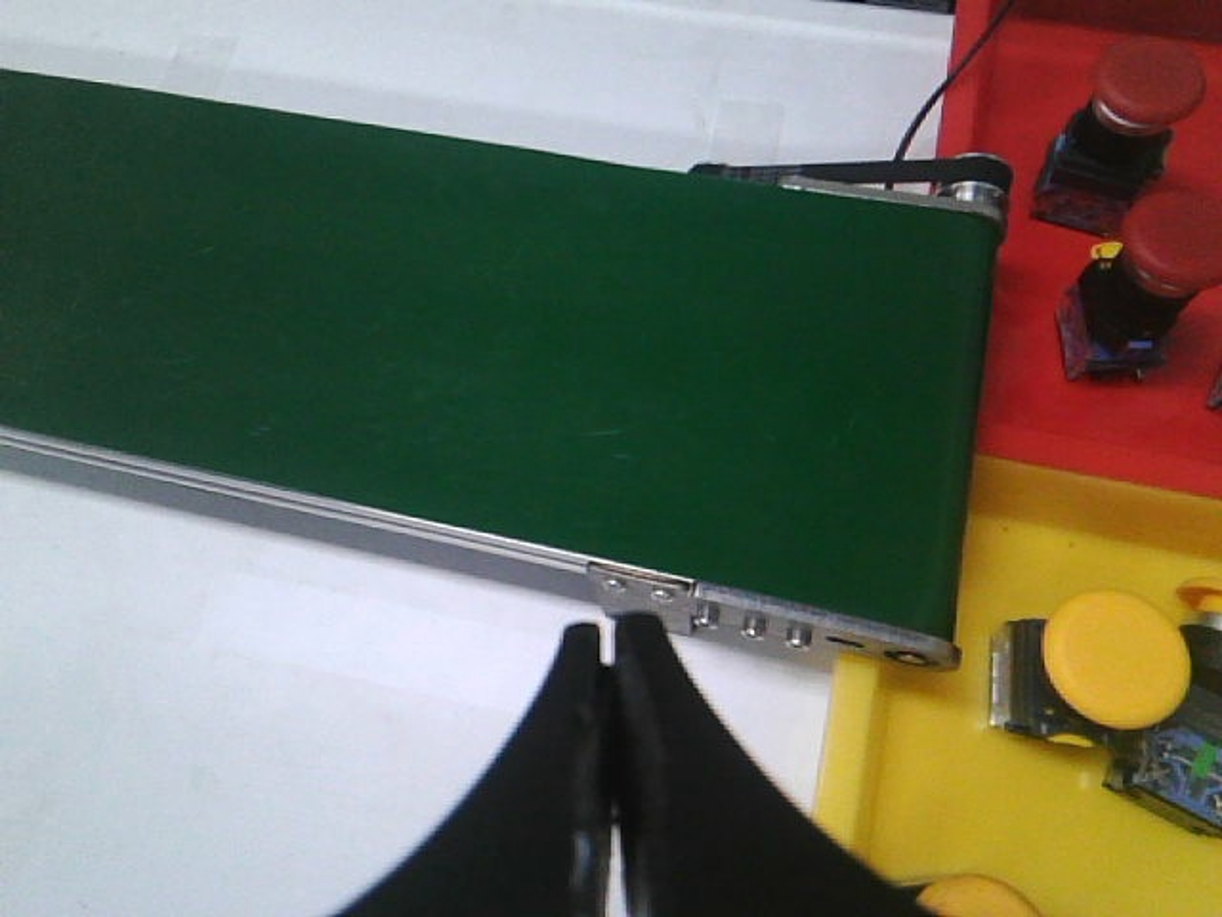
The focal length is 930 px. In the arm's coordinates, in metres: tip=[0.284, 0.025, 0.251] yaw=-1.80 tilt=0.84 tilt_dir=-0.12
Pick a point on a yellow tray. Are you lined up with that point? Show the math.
Yellow tray: at (930, 791)
Spot straight below the gripper: (701, 815)
Offset right in the image: about 0.074 m
Offset up in the image: about 0.010 m
Image right, in the arm's axes = (cos(yaw), sin(yaw)) = (cos(-1.80), sin(-1.80)) = (-0.227, -0.974)
Image up, in the arm's axes = (-sin(yaw), cos(yaw)) = (0.974, -0.227)
Move = offset right * image right + offset up * image up = 0.074 * (-0.227, -0.974) + 0.010 * (0.974, -0.227) = (-0.007, -0.074) m
Goal = tip + move = (0.284, 0.025) + (-0.007, -0.074) = (0.277, -0.049) m
Distance to move = sqrt((-0.007)^2 + (-0.074)^2) = 0.074 m
Lined up (within 0.02 m)? 0.074 >= 0.02, so no
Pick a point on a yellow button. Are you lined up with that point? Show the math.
Yellow button: at (1117, 663)
Spot straight below the gripper: (701, 815)
Offset right in the image: about 0.115 m
Offset up in the image: about 0.033 m
Image right, in the arm's axes = (cos(yaw), sin(yaw)) = (cos(-1.80), sin(-1.80)) = (-0.227, -0.974)
Image up, in the arm's axes = (-sin(yaw), cos(yaw)) = (0.974, -0.227)
Move = offset right * image right + offset up * image up = 0.115 * (-0.227, -0.974) + 0.033 * (0.974, -0.227) = (0.006, -0.120) m
Goal = tip + move = (0.284, 0.025) + (0.006, -0.120) = (0.290, -0.095) m
Distance to move = sqrt(0.006^2 + (-0.120)^2) = 0.120 m
Lined up (within 0.02 m)? 0.120 >= 0.02, so no
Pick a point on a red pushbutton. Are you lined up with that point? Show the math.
Red pushbutton: at (1173, 228)
Spot straight below the gripper: (701, 815)
Offset right in the image: about 0.165 m
Offset up in the image: about 0.168 m
Image right, in the arm's axes = (cos(yaw), sin(yaw)) = (cos(-1.80), sin(-1.80)) = (-0.227, -0.974)
Image up, in the arm's axes = (-sin(yaw), cos(yaw)) = (0.974, -0.227)
Move = offset right * image right + offset up * image up = 0.165 * (-0.227, -0.974) + 0.168 * (0.974, -0.227) = (0.126, -0.199) m
Goal = tip + move = (0.284, 0.025) + (0.126, -0.199) = (0.410, -0.174) m
Distance to move = sqrt(0.126^2 + (-0.199)^2) = 0.236 m
Lined up (within 0.02 m)? 0.236 >= 0.02, so no
